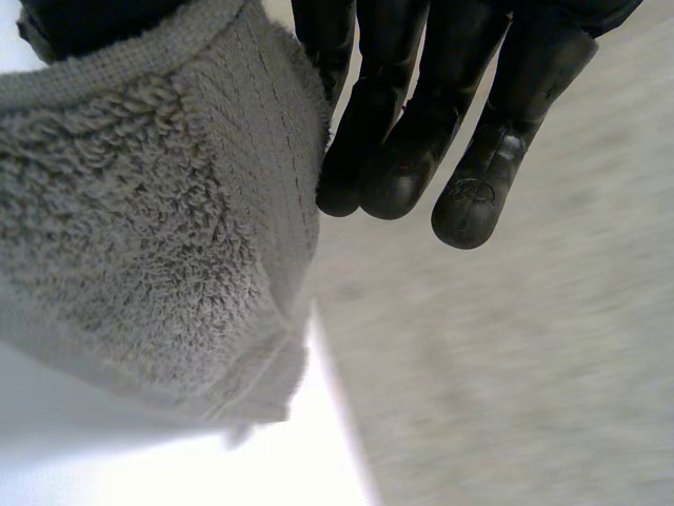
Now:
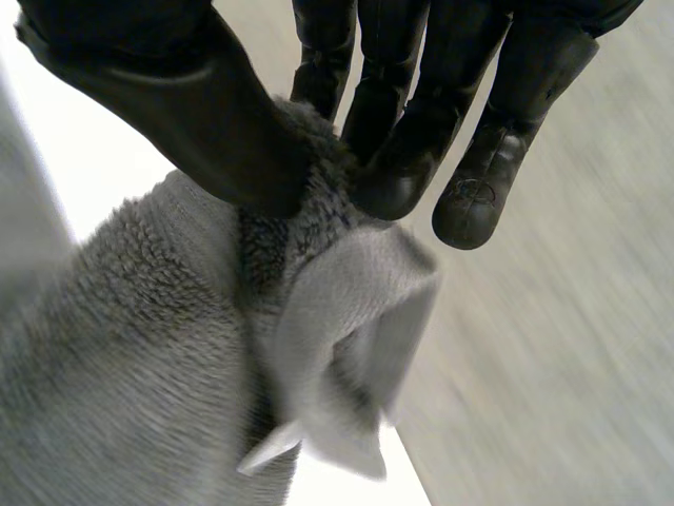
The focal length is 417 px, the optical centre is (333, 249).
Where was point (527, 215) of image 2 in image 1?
[512, 250]
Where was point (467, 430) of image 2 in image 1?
[432, 464]
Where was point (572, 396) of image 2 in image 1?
[542, 440]
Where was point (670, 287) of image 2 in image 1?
[649, 337]
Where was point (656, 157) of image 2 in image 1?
[644, 206]
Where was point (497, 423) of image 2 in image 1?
[464, 459]
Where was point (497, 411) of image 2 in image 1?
[465, 447]
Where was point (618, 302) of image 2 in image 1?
[596, 347]
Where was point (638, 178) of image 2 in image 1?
[625, 225]
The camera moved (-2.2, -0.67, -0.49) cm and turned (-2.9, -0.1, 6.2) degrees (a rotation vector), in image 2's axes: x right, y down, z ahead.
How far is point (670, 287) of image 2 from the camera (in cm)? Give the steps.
Match in image 1: (649, 337)
Lens distortion: small
Corrected for the turn = (649, 337) rotated by (2.9, 0.1, -6.2) degrees = (654, 281)
Shift in x = 654 - 670 = -16 px
Pixels from centre = 654 - 333 = 321 px
Depth = (focal length * move right - pixels from centre * move ahead) / shift = (417 * (-2.2) - 321 * (-0.49)) / (-16) = (-917.4 - (-157.29)) / (-16) = -760.11 / (-16) = 47.5 cm
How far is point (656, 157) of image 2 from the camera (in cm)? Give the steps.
Match in image 1: (644, 206)
Lens distortion: small
Corrected for the turn = (644, 206) rotated by (2.9, 0.1, -6.2) degrees = (640, 151)
Shift in x = 640 - 656 = -16 px
Pixels from centre = 640 - 333 = 307 px
Depth = (focal length * move right - pixels from centre * move ahead) / shift = (417 * (-2.2) - 307 * (-0.49)) / (-16) = (-917.4 - (-150.43)) / (-16) = -766.97 / (-16) = 47.9 cm
